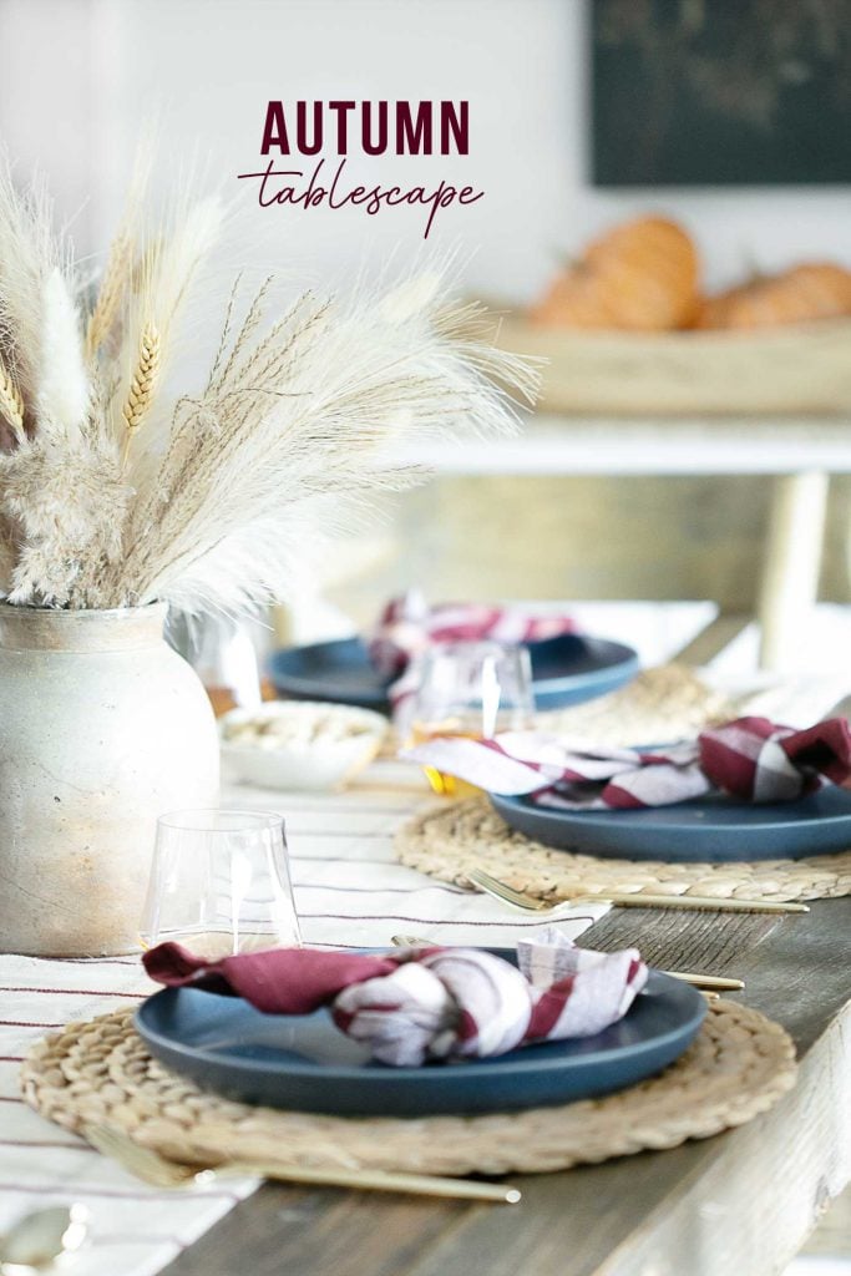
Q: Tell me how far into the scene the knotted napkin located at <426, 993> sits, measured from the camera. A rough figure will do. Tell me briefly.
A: It's 4ft away.
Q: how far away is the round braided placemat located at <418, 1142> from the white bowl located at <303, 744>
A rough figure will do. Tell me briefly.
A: The distance is about 3ft.
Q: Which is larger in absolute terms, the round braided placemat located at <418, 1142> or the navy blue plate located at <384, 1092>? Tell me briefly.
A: Larger one: the round braided placemat.
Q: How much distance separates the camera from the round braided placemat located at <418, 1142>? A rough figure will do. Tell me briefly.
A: Close to 4ft.
